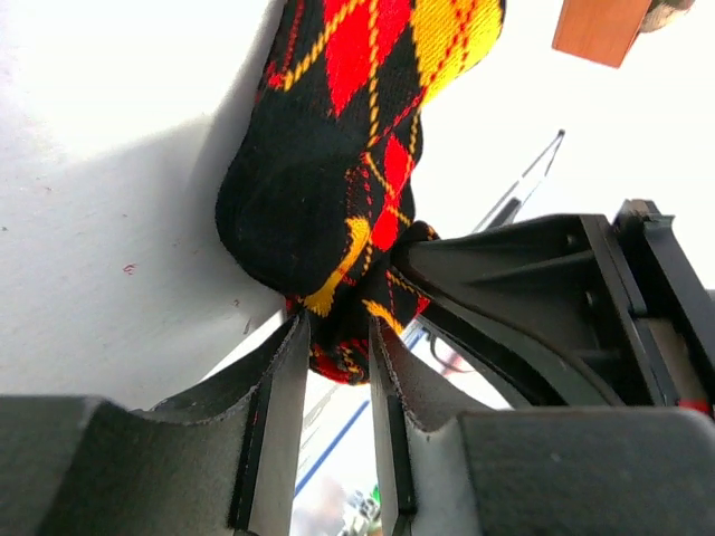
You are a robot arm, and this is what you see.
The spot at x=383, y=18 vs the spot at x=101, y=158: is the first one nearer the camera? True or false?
False
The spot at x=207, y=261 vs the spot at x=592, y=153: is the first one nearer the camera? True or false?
True
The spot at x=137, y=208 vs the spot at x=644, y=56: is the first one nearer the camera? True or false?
True
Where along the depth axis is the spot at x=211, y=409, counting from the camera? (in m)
0.069 meters
